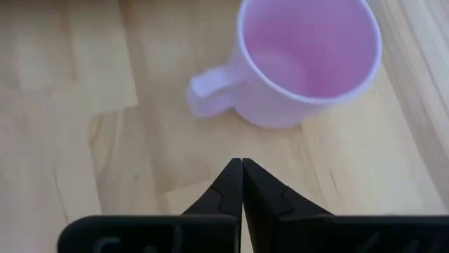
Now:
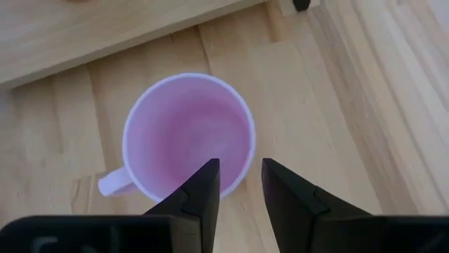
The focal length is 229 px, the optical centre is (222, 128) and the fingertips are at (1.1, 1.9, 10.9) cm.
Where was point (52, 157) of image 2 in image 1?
[63, 85]
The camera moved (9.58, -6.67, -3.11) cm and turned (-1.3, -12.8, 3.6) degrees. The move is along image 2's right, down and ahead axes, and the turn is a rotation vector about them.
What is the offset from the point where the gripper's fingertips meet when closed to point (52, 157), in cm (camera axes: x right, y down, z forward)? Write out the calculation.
Match in image 1: (63, 85)
Lens distortion: small
With the camera's turn undone = (63, 85) rotated by (1.3, 12.8, -3.6) degrees = (127, 92)
Disparity in x = 127 - 52 = 75 px
Pixels from centre = 127 - 222 = -95 px
Depth = (focal length * move right - pixels from centre * move ahead) / disparity = (229 * 9.58 - (-95) * (-3.11)) / 75 = (2193.82 - 295.45) / 75 = 1898.37 / 75 = 25.3 cm
Right of the camera ~ -19.0 cm
Down from the camera ~ 3.2 cm
From the fingertips = (right, down, depth) - fingertips = (-19.0, 3.2, 25.3) - (1.1, 1.9, 10.9) = (-20.1, 1.3, 14.4) cm
Between the fingers? no
